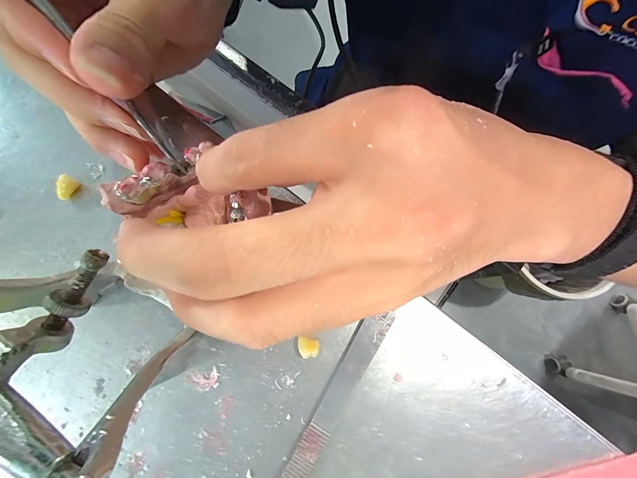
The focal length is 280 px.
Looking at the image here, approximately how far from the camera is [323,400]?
0.12m

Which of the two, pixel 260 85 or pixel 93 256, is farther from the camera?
pixel 260 85

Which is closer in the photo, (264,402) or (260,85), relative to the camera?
(264,402)

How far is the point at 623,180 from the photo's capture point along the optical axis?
11.4 cm

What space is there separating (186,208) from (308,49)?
0.50 metres

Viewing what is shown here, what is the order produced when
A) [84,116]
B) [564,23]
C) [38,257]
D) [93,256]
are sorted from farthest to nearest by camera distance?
1. [564,23]
2. [38,257]
3. [84,116]
4. [93,256]

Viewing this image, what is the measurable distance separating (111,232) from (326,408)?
5.11 inches

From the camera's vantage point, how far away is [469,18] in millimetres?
268

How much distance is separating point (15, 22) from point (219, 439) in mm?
164

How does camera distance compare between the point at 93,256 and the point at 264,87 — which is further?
the point at 264,87

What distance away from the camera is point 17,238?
0.14m

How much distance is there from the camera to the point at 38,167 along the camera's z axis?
0.470 ft

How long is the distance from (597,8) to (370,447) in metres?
0.30

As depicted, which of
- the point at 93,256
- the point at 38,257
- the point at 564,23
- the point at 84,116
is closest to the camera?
the point at 93,256

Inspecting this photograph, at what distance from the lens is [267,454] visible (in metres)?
0.11

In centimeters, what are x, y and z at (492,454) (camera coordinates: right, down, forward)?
(7.2, 8.9, 11.6)

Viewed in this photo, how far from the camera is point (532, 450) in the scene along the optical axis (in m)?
0.12

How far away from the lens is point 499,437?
0.12m

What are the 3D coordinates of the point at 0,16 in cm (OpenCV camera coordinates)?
(-10.0, -7.0, 8.7)

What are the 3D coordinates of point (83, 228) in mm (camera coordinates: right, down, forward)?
(-116, -5, 137)

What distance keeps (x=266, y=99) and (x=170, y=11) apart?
0.704 ft

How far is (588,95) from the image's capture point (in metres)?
0.21

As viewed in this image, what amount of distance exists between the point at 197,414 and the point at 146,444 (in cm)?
2.3
